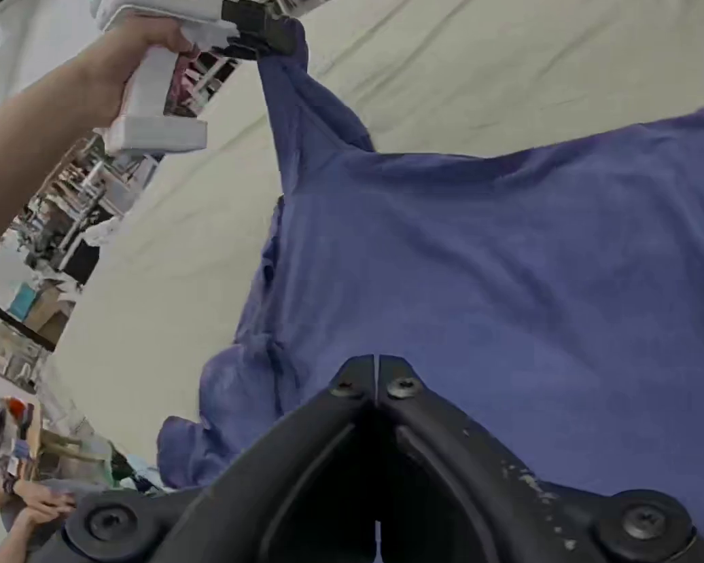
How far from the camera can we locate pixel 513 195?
1.031ft

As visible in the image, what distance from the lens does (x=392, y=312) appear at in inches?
13.10

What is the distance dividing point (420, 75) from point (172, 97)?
372 mm

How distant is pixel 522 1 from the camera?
46.1 centimetres

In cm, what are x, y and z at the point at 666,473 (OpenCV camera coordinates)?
(17.3, 12.5, 15.9)

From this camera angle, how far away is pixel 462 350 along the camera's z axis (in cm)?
27.9

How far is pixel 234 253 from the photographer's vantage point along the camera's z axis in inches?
21.23

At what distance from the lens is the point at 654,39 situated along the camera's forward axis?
0.282 meters

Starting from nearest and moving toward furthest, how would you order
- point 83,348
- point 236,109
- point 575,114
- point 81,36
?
point 575,114, point 83,348, point 236,109, point 81,36

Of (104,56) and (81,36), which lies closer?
(104,56)

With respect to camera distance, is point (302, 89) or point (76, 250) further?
point (76, 250)

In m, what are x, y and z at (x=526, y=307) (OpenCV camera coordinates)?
(0.126, 0.023, 0.263)

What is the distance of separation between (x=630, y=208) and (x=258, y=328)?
1.216 feet

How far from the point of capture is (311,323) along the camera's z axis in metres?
0.375

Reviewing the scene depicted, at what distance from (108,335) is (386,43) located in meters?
0.788

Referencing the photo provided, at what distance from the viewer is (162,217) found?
0.806 metres

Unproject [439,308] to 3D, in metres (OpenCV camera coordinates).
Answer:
(0.070, 0.023, 0.309)

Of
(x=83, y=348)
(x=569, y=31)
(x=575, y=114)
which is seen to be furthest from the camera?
(x=83, y=348)

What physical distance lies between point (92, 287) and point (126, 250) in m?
0.159

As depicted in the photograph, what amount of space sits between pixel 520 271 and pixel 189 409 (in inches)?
15.11

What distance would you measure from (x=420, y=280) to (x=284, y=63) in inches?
11.45

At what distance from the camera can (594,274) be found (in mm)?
241

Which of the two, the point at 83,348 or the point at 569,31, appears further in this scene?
the point at 83,348
